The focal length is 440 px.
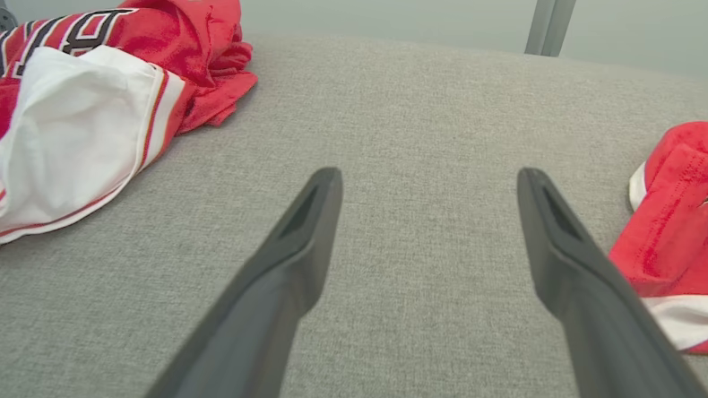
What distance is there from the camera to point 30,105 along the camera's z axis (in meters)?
0.227

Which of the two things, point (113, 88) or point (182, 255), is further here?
point (113, 88)

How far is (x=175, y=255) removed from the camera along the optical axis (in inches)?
9.59

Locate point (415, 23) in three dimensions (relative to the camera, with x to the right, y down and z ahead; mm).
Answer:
(110, -317, 759)

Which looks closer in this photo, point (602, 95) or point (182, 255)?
point (182, 255)

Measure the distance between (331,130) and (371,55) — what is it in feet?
0.477

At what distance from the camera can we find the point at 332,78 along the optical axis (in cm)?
38.3

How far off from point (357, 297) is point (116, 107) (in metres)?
0.184

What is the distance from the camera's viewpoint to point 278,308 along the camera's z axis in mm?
77

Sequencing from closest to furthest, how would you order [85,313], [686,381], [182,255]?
[686,381]
[85,313]
[182,255]

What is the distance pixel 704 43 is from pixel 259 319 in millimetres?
958

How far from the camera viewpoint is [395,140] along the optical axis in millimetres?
309

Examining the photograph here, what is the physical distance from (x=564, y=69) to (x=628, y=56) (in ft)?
1.488

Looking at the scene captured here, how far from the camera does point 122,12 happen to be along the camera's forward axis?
307 millimetres

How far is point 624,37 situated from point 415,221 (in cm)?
72.4

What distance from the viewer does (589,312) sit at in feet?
0.222

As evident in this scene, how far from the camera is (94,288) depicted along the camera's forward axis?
9.13 inches

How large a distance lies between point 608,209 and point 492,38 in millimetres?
588

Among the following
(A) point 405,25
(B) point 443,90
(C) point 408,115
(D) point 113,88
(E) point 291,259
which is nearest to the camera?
(E) point 291,259

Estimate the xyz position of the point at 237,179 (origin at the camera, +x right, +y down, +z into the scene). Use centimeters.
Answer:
(-7.1, -1.3, 28.2)

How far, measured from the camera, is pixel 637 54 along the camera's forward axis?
28.92 inches

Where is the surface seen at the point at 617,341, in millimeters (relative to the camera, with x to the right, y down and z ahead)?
(39, 21, 62)

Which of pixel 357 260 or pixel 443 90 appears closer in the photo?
pixel 357 260
